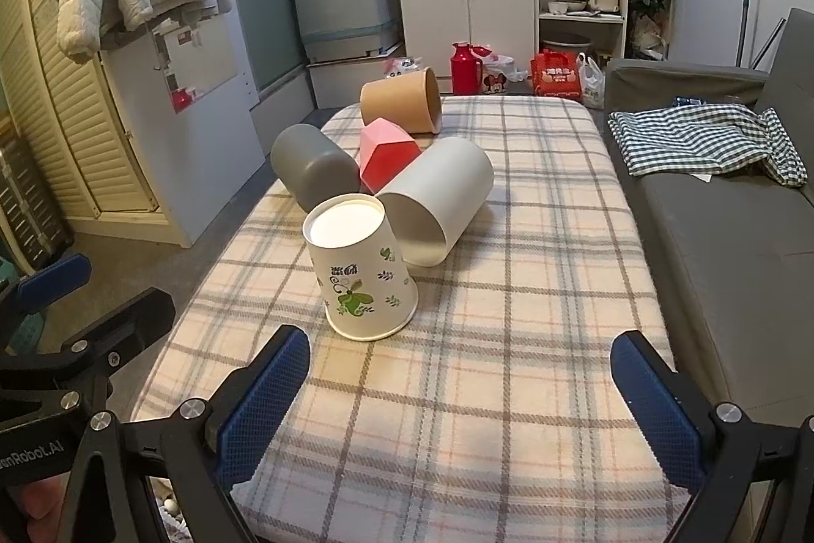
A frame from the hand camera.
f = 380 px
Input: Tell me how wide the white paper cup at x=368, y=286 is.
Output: 5.6 cm.
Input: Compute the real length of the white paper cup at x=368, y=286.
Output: 10.0 cm.
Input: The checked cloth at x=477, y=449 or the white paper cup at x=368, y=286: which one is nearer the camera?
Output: The checked cloth.
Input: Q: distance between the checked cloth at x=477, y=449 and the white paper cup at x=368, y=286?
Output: 11.8 cm.
